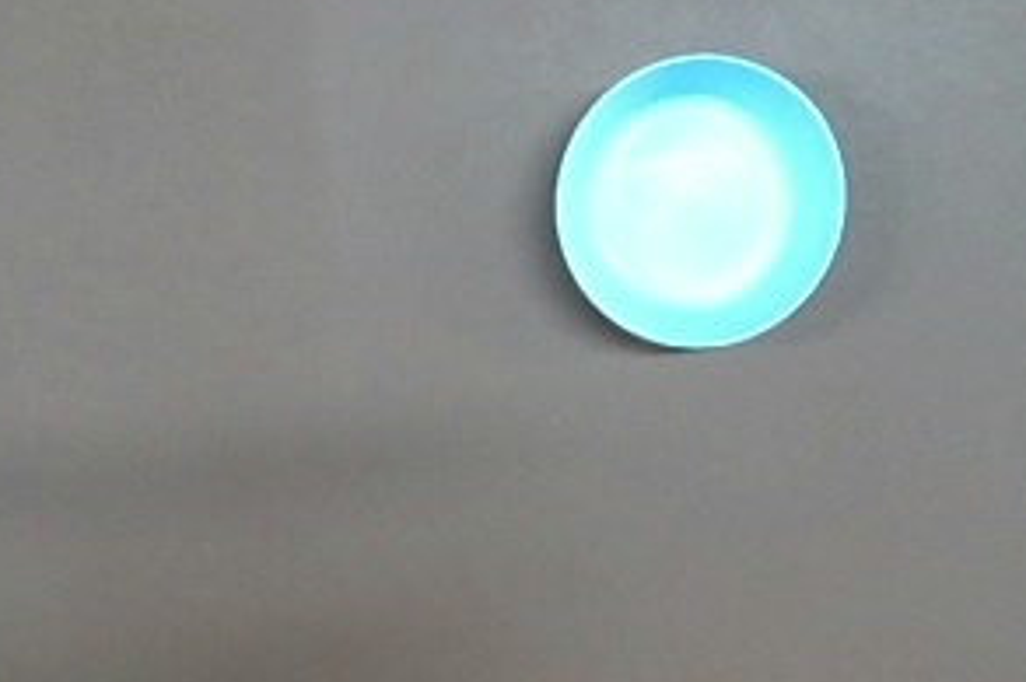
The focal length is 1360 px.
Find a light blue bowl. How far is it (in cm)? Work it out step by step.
Position in the image: (698, 183)
Edge pixels: (702, 57), (702, 347)
Apparent size = 347 - 57 = 290 px
Real size: about 12.4 cm
Distance from the camera = focal length * real size / apparent size = 1360 * 12.4 / 290 = 58.2 cm
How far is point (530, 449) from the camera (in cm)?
63.7
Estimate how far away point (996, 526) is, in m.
0.635
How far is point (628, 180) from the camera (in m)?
0.601
